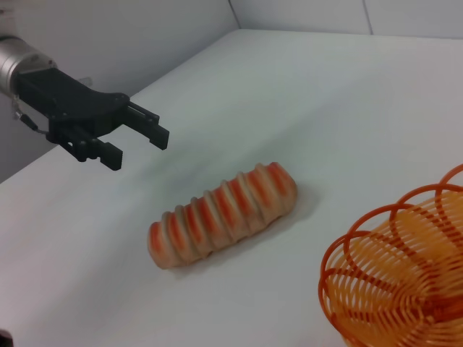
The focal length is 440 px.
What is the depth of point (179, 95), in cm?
77.8
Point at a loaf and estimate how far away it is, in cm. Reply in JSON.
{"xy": [230, 213], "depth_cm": 37.5}
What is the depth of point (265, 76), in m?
0.672
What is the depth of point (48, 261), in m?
0.512
